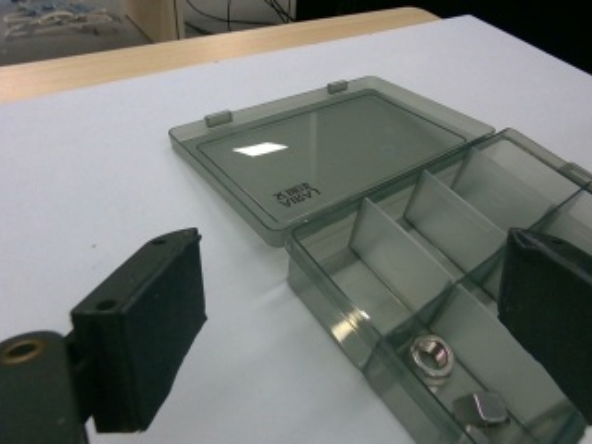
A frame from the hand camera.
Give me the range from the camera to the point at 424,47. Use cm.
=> 45.9
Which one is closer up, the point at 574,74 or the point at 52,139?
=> point at 52,139
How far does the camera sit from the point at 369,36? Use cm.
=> 46.2
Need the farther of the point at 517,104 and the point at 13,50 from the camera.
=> point at 13,50
